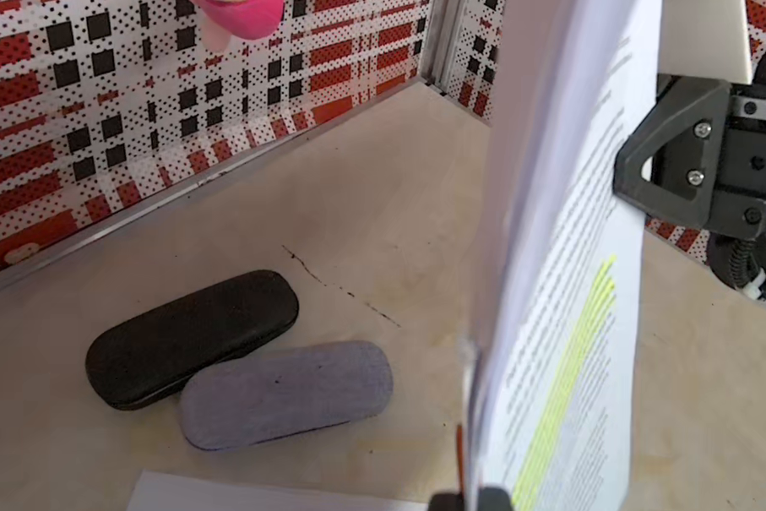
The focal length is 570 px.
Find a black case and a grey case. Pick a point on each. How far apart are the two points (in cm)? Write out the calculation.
Black case: at (204, 328), depth ≈ 45.8 cm
Grey case: at (266, 396), depth ≈ 43.0 cm
Gap across the image ≈ 7.3 cm
Depth gap = 45.8 - 43.0 = 2.8 cm
Total distance = sqrt(gap across the image^2 + depth gap^2) = sqrt(7.3^2 + 2.8^2) = 7.8 cm
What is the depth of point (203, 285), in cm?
52.5
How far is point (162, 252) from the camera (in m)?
0.54
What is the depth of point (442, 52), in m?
0.90
